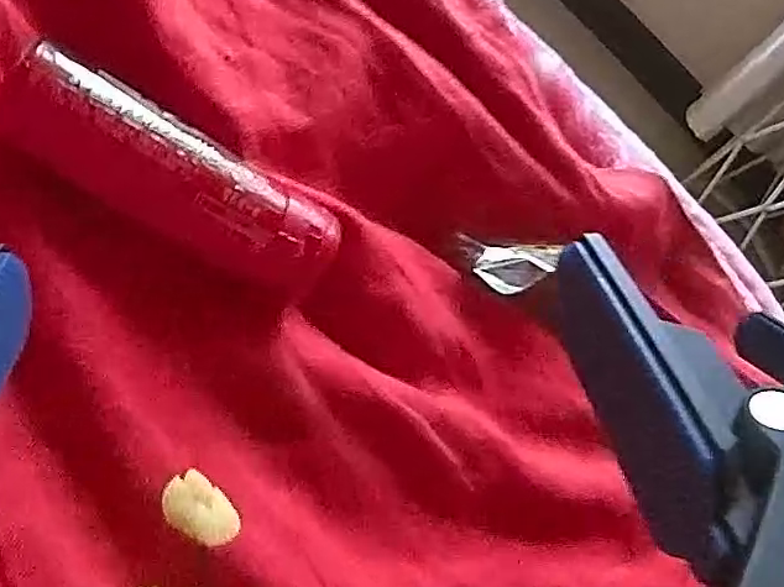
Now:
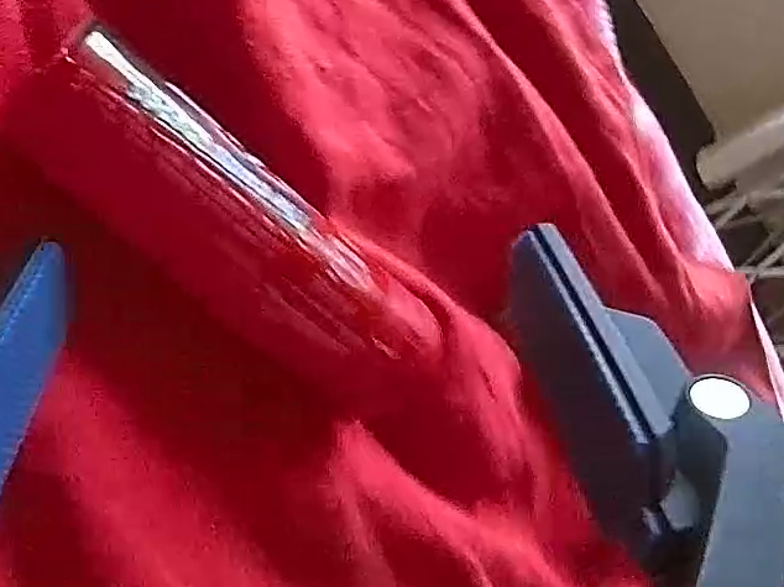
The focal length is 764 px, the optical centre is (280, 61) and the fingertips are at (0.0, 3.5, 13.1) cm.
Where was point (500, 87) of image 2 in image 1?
[383, 50]
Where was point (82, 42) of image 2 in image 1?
[33, 52]
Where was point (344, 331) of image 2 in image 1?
[256, 229]
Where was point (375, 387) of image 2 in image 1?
[293, 273]
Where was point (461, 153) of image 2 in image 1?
[354, 104]
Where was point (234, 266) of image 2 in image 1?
[172, 196]
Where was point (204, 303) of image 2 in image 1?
[153, 224]
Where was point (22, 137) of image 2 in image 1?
[6, 131]
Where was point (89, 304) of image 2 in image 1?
[68, 228]
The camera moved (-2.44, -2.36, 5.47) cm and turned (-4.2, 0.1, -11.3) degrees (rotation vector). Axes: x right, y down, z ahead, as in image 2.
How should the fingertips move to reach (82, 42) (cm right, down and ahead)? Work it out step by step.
Match in image 1: (33, 52)
Lens distortion: small
With the camera's turn undone = (33, 52) rotated by (4.2, -0.1, 11.3) degrees = (42, -53)
Disparity in y = -53 − 42 = -95 px
Pixels from centre = -53 − 61 = -114 px
Depth = (focal length × move down − pixels from centre × move ahead) / disparity = (764 × (-2.36) − (-114) × 5.47) / (-95) = (-1803.04 − (-623.58)) / (-95) = -1179.46 / (-95) = 12.4 cm
Right of the camera = (x − centre x) × depth / focal length = (82 − 280) × 12.4 / 764 = -3.2 cm
Down from the camera = (y − centre y) × depth / focal length = (42 − 61) × 12.4 / 764 = -0.3 cm
Offset = (right, down, depth) − fingertips = (-3.2, -0.3, 12.4) − (0.0, 3.5, 13.1) = (-3.2, -3.8, -0.7) cm
Between the fingers? no
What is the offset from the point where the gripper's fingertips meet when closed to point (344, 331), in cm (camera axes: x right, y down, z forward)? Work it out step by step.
Match in image 1: (256, 229)
Lens distortion: small
With the camera's turn undone = (256, 229) rotated by (4.2, -0.1, 11.3) degrees = (228, 164)
Disparity in y = 164 − 331 = -167 px
Pixels from centre = 164 − 61 = 103 px
Depth = (focal length × move down − pixels from centre × move ahead) / disparity = (764 × (-2.36) − 103 × 5.47) / (-167) = (-1803.04 − 563.41) / (-167) = -2366.45 / (-167) = 14.2 cm
Right of the camera ≈ 1.2 cm
Down from the camera ≈ 5.2 cm
Offset = (right, down, depth) − fingertips = (1.2, 5.2, 14.2) − (0.0, 3.5, 13.1) = (1.2, 1.7, 1.1) cm
Between the fingers? no
